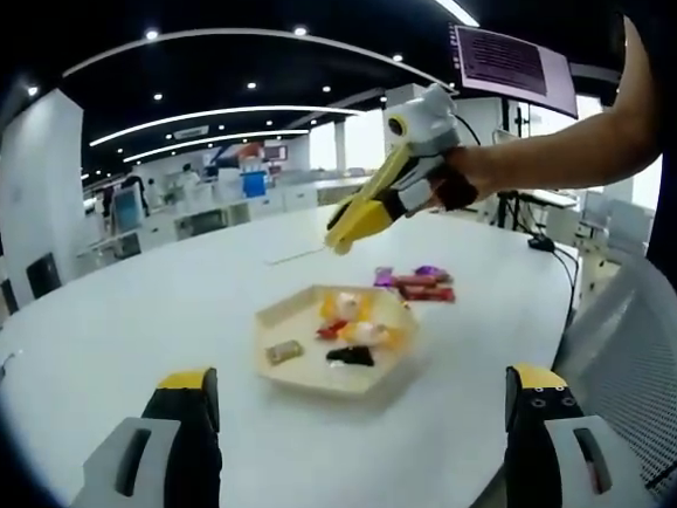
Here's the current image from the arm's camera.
Input: Depth to the pale hexagonal tray near (306, 383), please. I need it in m. No need to be exact. Tell me briefly.
Output: Somewhere near 0.2 meters.
Input: camera to the surface at (191, 138) distance pls
I need it in m. No need to be exact. Answer in a sentence.
Output: It's about 5.2 meters away.
Input: what depth is the surface at (405, 56) at
I need it in m. No need to be exact. Tell me briefly.
Output: Roughly 2.8 meters.
Input: how far the surface at (425, 420) from the surface at (200, 414)
I need it in m. No need to be exact. Tell me briefly.
Output: About 0.2 meters, straight-line.
Input: Estimate, in the real 3D scene, the distance from the pale hexagonal tray near (306, 383) to the surface at (310, 177). I need it in m. No need to be exact. Tell me briefly.
Output: Estimated: 4.5 meters.
Input: How far does the surface at (425, 420) lie from the point of view of this shot? I need it in m. No need to be exact. Tell me briefly.
Output: 0.2 meters from the camera.
